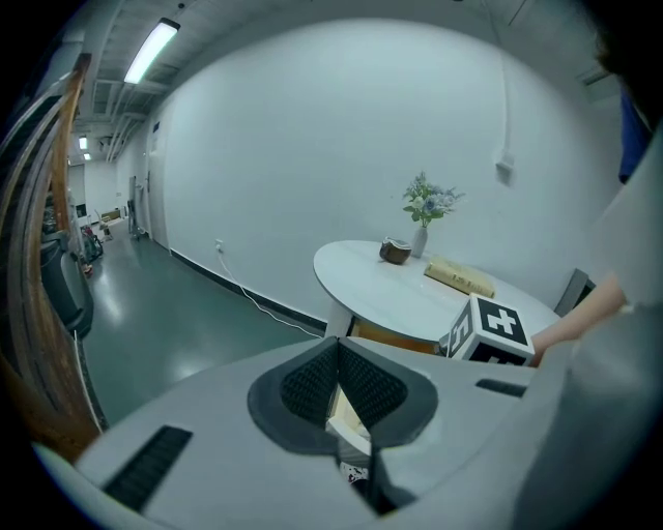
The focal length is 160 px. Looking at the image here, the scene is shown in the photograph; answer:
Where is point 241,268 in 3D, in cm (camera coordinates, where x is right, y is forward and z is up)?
(-74.4, 114.9, -4.0)

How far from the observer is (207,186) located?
0.977 m

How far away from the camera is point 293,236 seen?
91.5 centimetres

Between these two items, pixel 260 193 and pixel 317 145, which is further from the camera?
pixel 260 193

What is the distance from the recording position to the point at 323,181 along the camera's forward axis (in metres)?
0.756

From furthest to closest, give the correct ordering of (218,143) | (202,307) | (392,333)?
(202,307), (218,143), (392,333)

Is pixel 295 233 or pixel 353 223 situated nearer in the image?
pixel 353 223

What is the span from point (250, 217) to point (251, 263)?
1.122 feet

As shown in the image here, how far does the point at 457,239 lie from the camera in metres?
0.663

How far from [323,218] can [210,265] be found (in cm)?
124.7

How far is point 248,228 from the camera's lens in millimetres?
992

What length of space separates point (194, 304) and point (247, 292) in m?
0.473

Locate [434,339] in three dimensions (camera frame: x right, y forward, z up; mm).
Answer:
(163, 215, -123)

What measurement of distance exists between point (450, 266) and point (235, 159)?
52.07 inches

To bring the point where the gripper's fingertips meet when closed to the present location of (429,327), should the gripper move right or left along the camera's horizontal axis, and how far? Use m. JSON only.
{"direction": "right", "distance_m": 0.158}

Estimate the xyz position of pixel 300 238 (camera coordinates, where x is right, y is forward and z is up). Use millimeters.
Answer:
(-199, 906, 149)

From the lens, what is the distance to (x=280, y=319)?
1.139m

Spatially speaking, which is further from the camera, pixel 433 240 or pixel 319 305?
pixel 319 305

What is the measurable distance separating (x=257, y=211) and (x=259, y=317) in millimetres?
785

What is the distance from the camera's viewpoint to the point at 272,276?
42.35 inches

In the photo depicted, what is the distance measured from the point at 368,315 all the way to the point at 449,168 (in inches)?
30.91

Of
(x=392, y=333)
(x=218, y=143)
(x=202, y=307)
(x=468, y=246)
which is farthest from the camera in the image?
(x=202, y=307)

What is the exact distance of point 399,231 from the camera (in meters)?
0.740

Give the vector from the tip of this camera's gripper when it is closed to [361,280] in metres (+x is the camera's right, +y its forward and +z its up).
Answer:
(0.053, 0.245, 0.016)

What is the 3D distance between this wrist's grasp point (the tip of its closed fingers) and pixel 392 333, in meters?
0.155

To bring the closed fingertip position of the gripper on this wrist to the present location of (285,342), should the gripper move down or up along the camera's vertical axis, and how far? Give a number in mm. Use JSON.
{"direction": "down", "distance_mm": 486}

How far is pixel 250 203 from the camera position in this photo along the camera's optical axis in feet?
3.017
